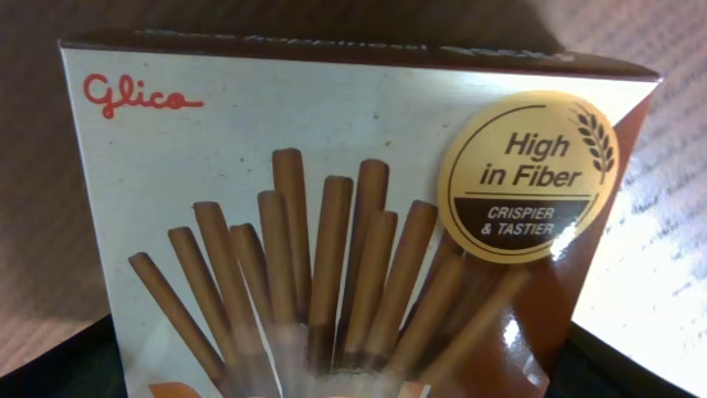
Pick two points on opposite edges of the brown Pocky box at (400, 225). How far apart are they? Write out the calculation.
True size ≈ 7.8 cm
Edges: (92, 210), (599, 235)
Apparent size = √((599 - 92)² + (235 - 210)²) = 508 px
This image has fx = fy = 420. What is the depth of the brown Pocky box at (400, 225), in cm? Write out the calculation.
Distance from the camera = focal length · true size / apparent size = 420 · 7.8 / 508 = 6.4 cm
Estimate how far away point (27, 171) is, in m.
0.08
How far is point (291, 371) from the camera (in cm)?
7.1
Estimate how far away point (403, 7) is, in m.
0.07
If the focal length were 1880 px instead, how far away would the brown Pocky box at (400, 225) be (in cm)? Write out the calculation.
Distance from the camera = focal length · true size / apparent size = 1880 · 7.8 / 508 = 28.9 cm
